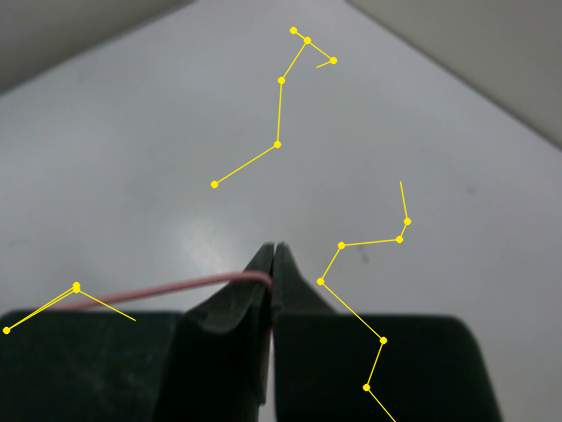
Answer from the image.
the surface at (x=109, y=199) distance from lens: 17.7 inches
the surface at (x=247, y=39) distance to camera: 23.0 inches
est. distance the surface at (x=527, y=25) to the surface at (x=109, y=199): 22.3 inches
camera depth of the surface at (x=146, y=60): 22.3 inches
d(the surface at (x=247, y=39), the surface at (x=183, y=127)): 8.2 inches
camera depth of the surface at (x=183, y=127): 19.7 inches
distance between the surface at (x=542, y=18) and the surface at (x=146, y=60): 22.0 inches
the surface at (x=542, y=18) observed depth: 15.6 inches
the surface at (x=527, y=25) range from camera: 16.3 inches
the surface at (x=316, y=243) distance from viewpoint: 16.3 inches
